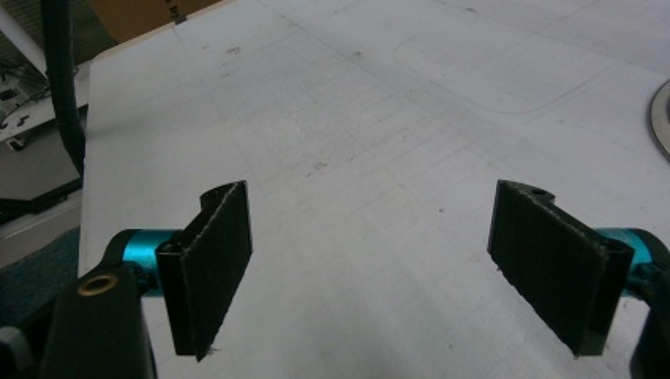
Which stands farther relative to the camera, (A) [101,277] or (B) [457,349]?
(B) [457,349]

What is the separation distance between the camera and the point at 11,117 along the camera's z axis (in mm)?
1940

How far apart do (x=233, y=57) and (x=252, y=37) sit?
4.6 cm

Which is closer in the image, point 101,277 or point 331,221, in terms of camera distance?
point 101,277

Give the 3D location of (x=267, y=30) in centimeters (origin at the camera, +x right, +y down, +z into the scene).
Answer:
(-8.0, -18.9, 40.8)

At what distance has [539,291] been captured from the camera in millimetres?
80

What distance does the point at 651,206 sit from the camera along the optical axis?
0.515ft

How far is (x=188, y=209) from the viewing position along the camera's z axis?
0.23m

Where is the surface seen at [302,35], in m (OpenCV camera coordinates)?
(-0.036, -0.168, 0.376)

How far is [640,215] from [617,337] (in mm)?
62

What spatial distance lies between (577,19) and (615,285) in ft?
0.98

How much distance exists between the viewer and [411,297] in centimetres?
15.4

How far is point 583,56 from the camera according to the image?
242 millimetres

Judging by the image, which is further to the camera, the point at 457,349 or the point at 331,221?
the point at 331,221

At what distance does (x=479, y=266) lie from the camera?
0.16 m

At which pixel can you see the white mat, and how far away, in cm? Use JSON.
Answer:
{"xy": [380, 119], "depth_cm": 24.6}

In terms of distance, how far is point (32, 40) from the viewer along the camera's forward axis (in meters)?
1.85

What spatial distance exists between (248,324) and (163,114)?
24.5cm
